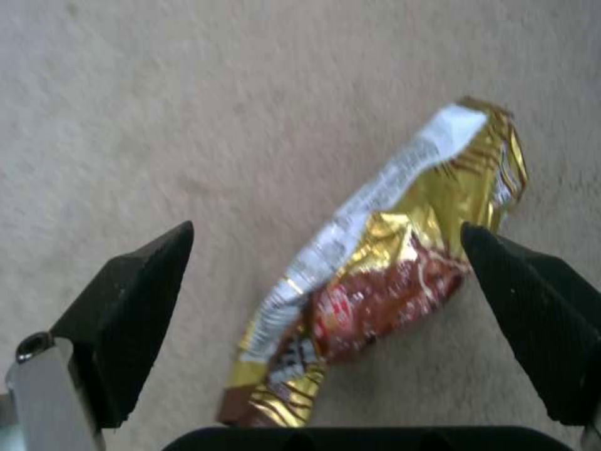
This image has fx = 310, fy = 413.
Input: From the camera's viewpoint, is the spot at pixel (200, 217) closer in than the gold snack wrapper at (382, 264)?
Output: no
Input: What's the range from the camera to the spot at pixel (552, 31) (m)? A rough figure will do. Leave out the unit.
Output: 0.25
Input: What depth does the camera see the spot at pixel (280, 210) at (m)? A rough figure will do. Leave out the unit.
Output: 0.19
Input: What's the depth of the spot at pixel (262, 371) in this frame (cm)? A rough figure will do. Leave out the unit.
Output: 16
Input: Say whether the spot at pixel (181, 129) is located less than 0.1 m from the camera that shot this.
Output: no
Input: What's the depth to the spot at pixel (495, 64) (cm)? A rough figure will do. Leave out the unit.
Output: 24
